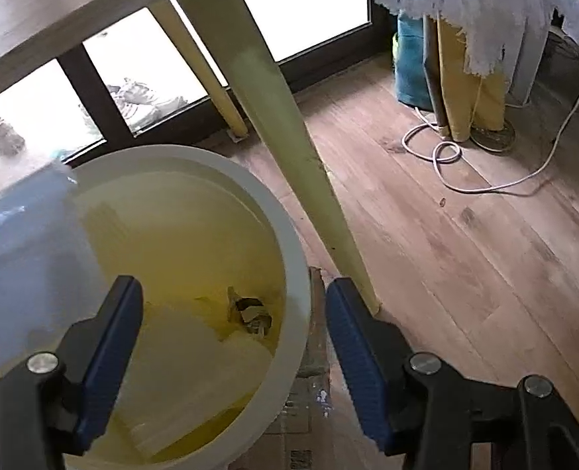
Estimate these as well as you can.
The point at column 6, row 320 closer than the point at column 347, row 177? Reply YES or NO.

YES

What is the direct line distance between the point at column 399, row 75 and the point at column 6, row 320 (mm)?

~1086 millimetres

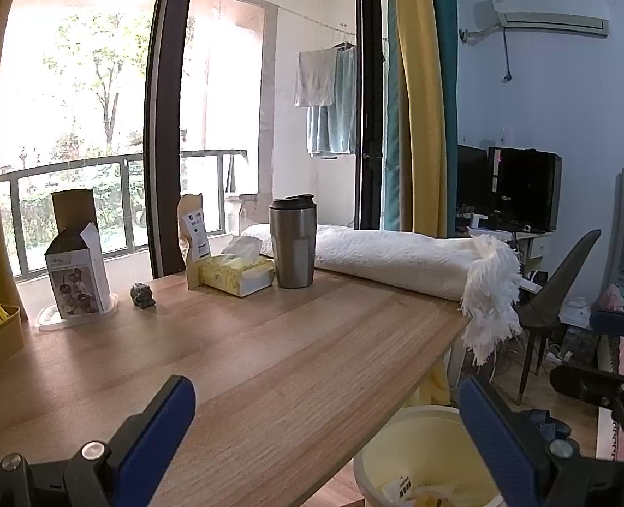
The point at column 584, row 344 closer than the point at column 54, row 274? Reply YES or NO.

NO

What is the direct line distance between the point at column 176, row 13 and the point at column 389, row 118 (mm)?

~839 millimetres

